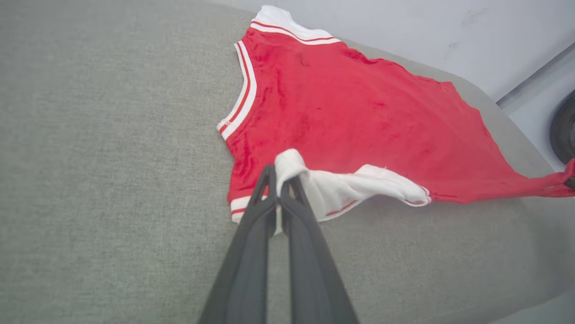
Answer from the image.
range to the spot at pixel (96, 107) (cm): 18.8
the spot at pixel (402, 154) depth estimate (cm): 27.7
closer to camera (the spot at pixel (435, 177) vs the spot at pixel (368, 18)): spot at pixel (435, 177)
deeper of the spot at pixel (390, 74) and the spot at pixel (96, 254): spot at pixel (390, 74)
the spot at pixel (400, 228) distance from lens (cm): 22.8
